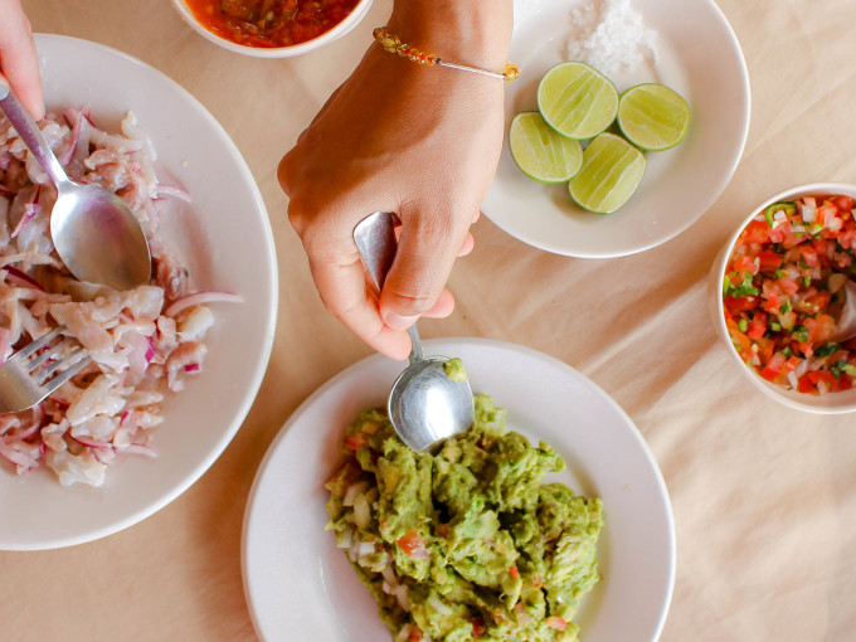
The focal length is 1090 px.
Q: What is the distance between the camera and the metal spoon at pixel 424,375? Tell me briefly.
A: Looks like 58.1 centimeters.
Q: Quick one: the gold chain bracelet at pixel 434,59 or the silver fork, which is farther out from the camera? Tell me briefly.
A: The silver fork is further.
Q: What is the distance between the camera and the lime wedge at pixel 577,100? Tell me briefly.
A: Around 59.9 centimeters.
